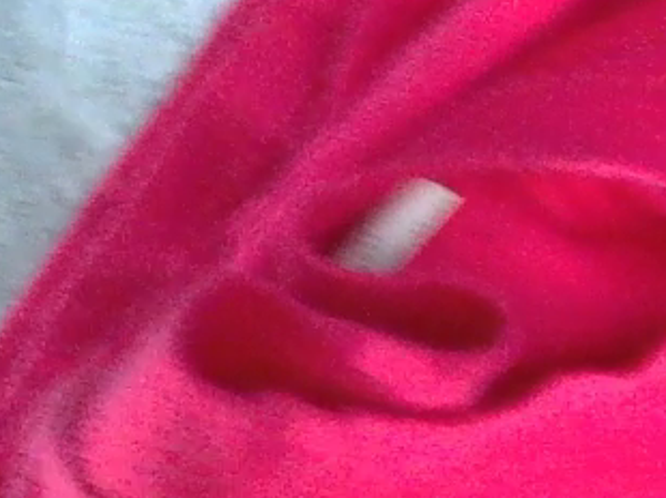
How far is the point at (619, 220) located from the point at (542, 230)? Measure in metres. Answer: 0.017 m.
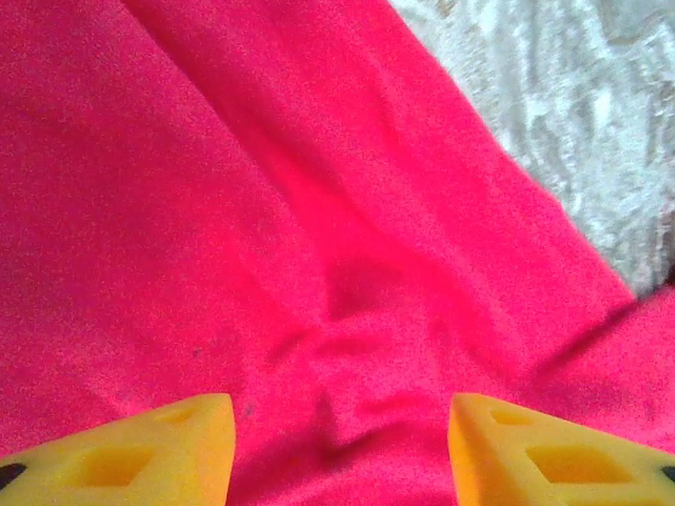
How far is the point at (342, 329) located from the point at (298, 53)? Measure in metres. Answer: 0.090 m.
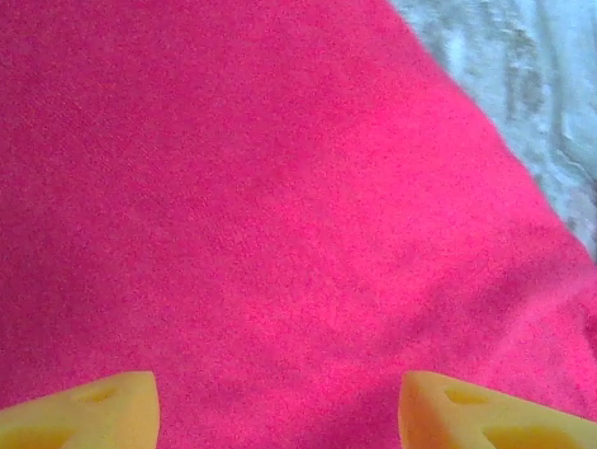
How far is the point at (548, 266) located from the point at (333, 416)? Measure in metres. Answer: 0.170 m.
